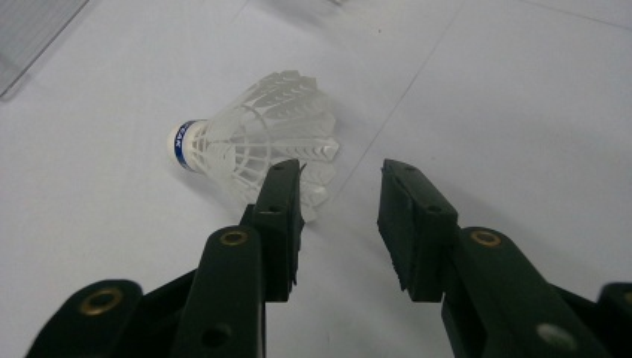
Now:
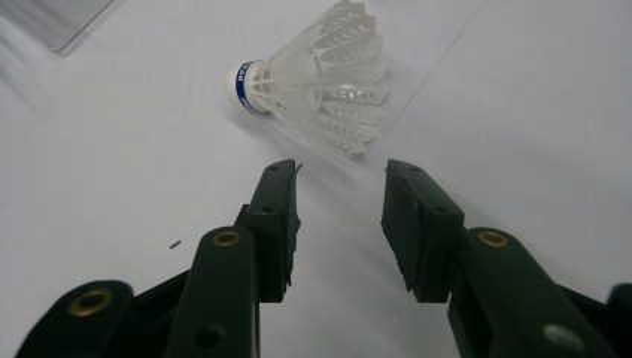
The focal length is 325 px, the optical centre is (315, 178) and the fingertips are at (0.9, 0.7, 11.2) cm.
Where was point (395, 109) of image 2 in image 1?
[348, 166]
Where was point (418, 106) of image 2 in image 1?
[371, 162]
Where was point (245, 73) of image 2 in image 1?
[182, 138]
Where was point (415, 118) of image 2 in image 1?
[368, 175]
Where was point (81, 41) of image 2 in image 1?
[23, 84]
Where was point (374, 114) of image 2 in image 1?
[326, 171]
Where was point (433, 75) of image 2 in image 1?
[387, 126]
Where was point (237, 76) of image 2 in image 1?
[175, 141]
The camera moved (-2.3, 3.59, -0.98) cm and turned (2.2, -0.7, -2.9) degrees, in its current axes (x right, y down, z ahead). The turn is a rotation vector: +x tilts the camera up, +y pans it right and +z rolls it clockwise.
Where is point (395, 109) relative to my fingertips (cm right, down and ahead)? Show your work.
Same point in image 1: (348, 166)
Lens distortion: small
Corrected for the turn = (348, 166) rotated by (-2.2, 0.7, 2.9) degrees = (352, 180)
Disparity in y = 180 − 109 = 71 px
Pixels from centre = 180 − 178 = 2 px
Depth = (focal length × move down − pixels from centre × move ahead) ÷ disparity = (325 × 3.59 − 2 × (-0.98)) ÷ 71 = (1166.75 − (-1.96)) ÷ 71 = 1168.71 ÷ 71 = 16.5 cm
Right of the camera = (x − centre x) × depth ÷ focal length = (395 − 315) × 16.5 ÷ 325 = 4.1 cm
Down from the camera = (y − centre y) × depth ÷ focal length = (109 − 178) × 16.5 ÷ 325 = -3.5 cm
Offset = (right, down, depth) − fingertips = (4.1, -3.5, 16.5) − (0.9, 0.7, 11.2) = (3.2, -4.2, 5.3) cm
Between the fingers? no
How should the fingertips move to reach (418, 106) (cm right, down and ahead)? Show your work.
Same point in image 1: (371, 162)
Lens distortion: small
Corrected for the turn = (371, 162) rotated by (-2.2, 0.7, 2.9) degrees = (375, 177)
Disparity in y = 177 − 106 = 71 px
Pixels from centre = 177 − 178 = -1 px
Depth = (focal length × move down − pixels from centre × move ahead) ÷ disparity = (325 × 3.59 − (-1) × (-0.98)) ÷ 71 = (1166.75 − 0.98) ÷ 71 = 1165.77 ÷ 71 = 16.4 cm
Right of the camera = (x − centre x) × depth ÷ focal length = (418 − 315) × 16.4 ÷ 325 = 5.2 cm
Down from the camera = (y − centre y) × depth ÷ focal length = (106 − 178) × 16.4 ÷ 325 = -3.6 cm
Offset = (right, down, depth) − fingertips = (5.2, -3.6, 16.4) − (0.9, 0.7, 11.2) = (4.3, -4.3, 5.2) cm
Between the fingers? no
